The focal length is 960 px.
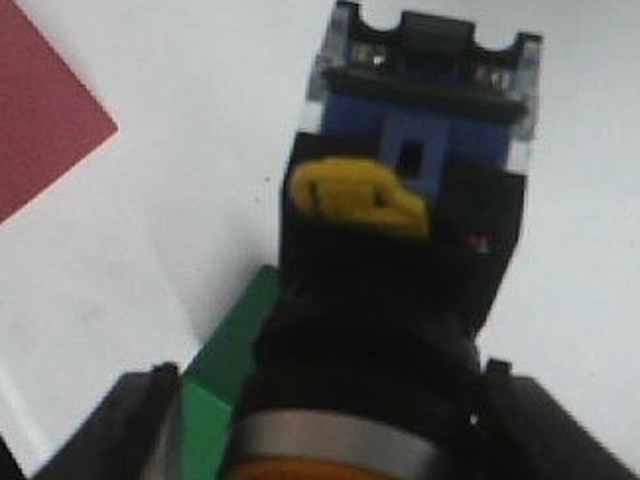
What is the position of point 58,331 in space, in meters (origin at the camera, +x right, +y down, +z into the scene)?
(-0.086, 0.030, 0.321)

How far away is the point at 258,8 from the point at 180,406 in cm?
13.1

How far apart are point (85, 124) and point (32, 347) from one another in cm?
11.2

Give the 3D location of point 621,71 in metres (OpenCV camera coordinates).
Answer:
(0.064, -0.036, 0.204)

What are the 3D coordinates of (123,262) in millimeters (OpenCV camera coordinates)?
(-60, 7, 293)

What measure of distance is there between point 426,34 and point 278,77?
122 mm

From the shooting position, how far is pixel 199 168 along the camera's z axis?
26.3cm

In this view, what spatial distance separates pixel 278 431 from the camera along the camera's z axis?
102 mm

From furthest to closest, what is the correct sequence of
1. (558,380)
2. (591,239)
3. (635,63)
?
(558,380) > (591,239) > (635,63)

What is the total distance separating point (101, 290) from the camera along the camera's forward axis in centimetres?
30.3

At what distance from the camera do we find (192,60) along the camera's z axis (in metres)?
0.25

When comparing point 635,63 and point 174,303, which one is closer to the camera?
point 635,63

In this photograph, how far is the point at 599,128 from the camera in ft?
0.70

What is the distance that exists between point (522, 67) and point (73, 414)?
0.26m

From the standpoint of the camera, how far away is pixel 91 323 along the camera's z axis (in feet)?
1.03

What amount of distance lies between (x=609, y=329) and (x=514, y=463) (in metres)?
0.14

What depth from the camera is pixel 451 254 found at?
0.369 feet

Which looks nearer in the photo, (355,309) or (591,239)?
(355,309)

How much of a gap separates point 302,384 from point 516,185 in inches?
1.34

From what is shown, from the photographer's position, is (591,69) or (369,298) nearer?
(369,298)

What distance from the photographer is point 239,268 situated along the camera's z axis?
0.907ft

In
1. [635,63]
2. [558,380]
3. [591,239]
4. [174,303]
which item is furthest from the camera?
[174,303]

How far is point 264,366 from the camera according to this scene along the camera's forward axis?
4.59 inches
